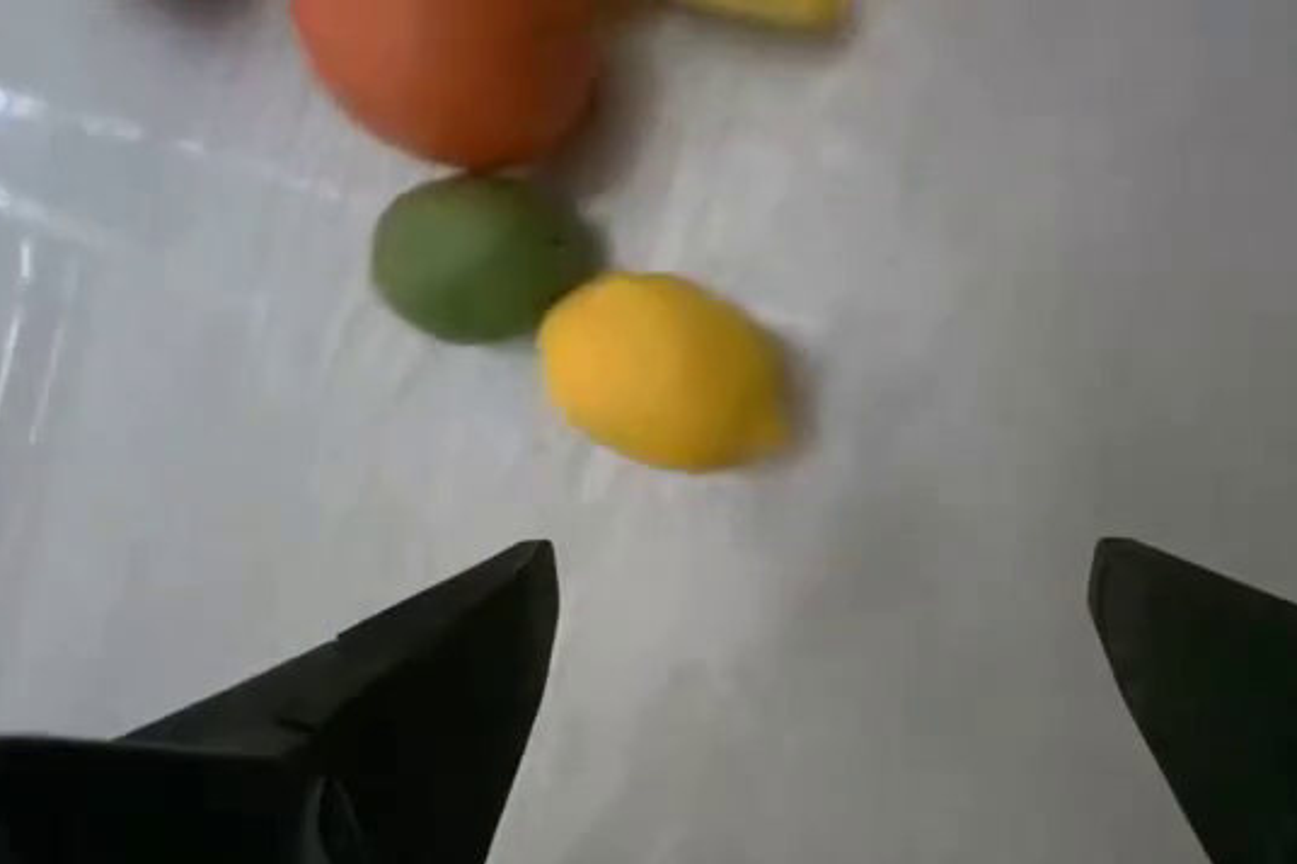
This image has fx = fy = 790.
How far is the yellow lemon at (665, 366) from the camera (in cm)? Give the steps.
Physical size ≈ 4.8 cm
Edges: (660, 469), (670, 278)
Apparent size = √((670 − 660)² + (469 − 278)²) = 191 px
Depth = focal length × physical size / apparent size = 790 × 4.8 / 191 = 19.9 cm
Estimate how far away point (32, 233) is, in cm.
27.6
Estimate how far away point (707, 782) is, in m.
0.24
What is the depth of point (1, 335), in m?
0.28
